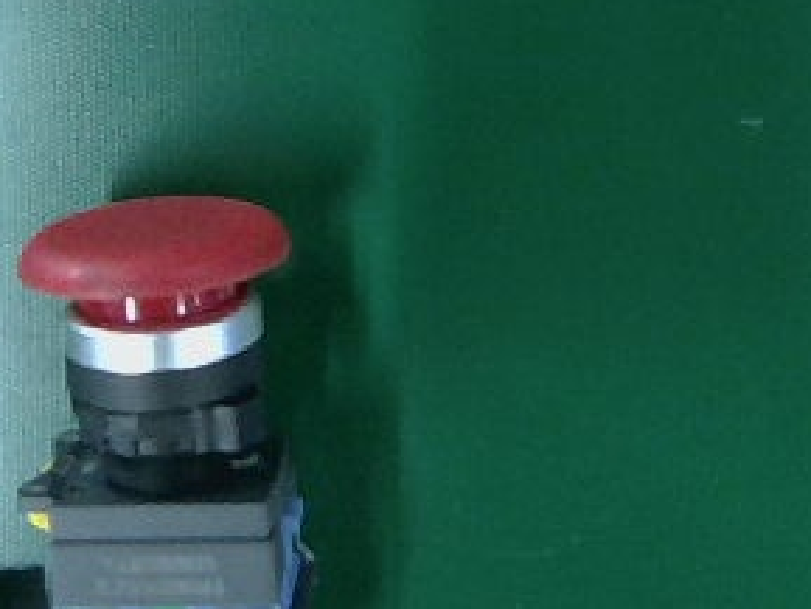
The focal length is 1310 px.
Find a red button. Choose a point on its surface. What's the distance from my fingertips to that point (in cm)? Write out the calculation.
Where the fingertips would meet: pixel (438, 590), depth ≈ 16.0 cm
Red button: pixel (164, 259), depth ≈ 18.7 cm
Ahead = object depth - fingertip depth = 18.7 - 16.0 = 2.7 cm
Right of the fingertips ≈ -3.7 cm
Down from the fingertips ≈ -3.8 cm
Straight-line distance = sqrt(ahead^2 + right^2 + down^2) = sqrt(2.7^2 + (-3.7)^2 + (-3.8)^2) = 6.0 cm
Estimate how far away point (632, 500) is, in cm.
20.9
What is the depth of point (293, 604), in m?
0.192
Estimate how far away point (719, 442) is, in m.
0.207
